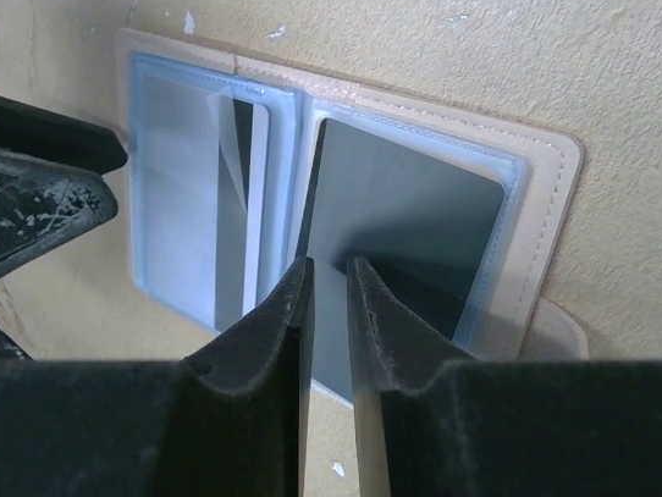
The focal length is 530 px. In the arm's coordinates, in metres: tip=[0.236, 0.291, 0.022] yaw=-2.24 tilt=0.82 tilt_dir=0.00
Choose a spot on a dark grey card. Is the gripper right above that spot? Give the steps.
Dark grey card: at (407, 228)
Going straight down, the gripper lands at: (348, 256)
Gap right in the picture: about 0.018 m
Gap up in the picture: about 0.012 m
Picture right, in the arm's axes = (cos(yaw), sin(yaw)) = (cos(-2.24), sin(-2.24)) = (-0.620, -0.784)
Picture up, in the arm's axes = (-sin(yaw), cos(yaw)) = (0.784, -0.620)
Move = gap right * picture right + gap up * picture up = 0.018 * (-0.620, -0.784) + 0.012 * (0.784, -0.620) = (-0.002, -0.022) m
Goal = tip + move = (0.236, 0.291) + (-0.002, -0.022) = (0.234, 0.269) m
Length of the move = sqrt((-0.002)^2 + (-0.022)^2) = 0.022 m
Lined up (within 0.02 m)? 0.022 >= 0.02, so no
